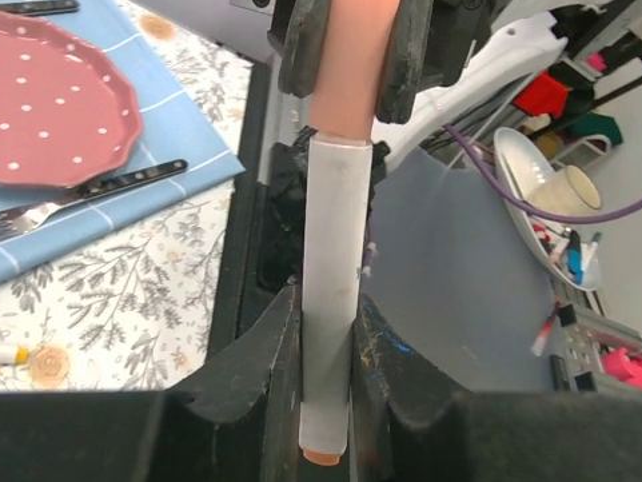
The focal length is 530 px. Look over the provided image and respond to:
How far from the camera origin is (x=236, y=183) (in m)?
0.567

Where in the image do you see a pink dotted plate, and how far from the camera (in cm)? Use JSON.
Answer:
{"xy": [23, 98], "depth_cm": 46.5}

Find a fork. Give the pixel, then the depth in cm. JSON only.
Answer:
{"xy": [63, 203], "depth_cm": 43.7}

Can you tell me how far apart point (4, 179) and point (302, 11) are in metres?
0.396

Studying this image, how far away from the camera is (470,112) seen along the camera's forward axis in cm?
77.1

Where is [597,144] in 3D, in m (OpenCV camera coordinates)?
(1.327, -0.461, 2.466)

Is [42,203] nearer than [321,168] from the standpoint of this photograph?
No

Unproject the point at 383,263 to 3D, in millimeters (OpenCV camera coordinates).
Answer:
(76, 27, 630)

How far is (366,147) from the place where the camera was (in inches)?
4.15

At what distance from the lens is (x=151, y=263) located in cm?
46.4

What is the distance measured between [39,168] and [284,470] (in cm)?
43.4

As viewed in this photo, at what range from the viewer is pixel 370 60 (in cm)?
9.2

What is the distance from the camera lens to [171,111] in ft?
1.813

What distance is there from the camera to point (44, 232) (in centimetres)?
41.7

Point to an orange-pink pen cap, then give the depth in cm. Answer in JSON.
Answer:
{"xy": [362, 44], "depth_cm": 9.1}

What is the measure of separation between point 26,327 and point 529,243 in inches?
27.19

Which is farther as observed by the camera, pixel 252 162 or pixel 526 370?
pixel 526 370

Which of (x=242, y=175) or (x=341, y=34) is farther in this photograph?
(x=242, y=175)

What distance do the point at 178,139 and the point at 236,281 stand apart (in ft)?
0.536

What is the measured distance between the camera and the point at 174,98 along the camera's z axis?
1.840ft
